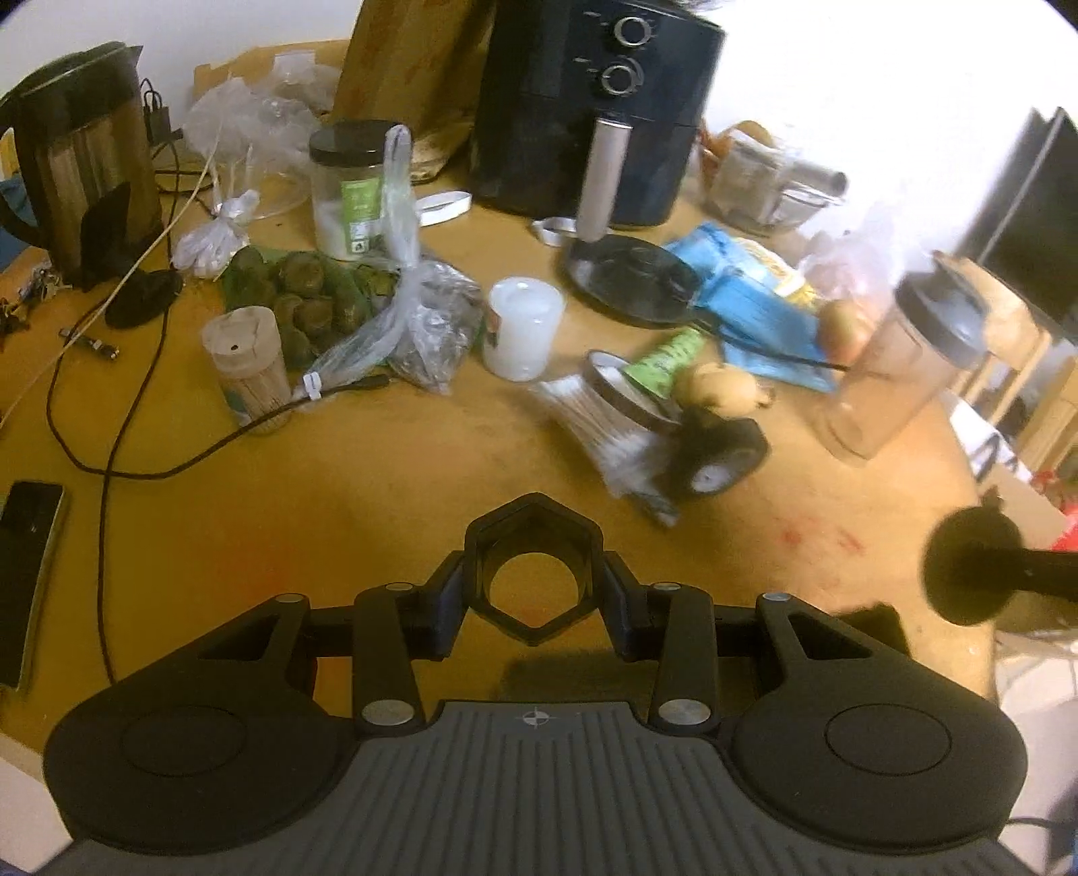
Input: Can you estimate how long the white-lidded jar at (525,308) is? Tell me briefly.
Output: Best guess, 0.073m.
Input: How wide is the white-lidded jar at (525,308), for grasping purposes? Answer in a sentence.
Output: I'd put it at 0.048m.
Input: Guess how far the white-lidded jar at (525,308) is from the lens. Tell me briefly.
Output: 0.321m.
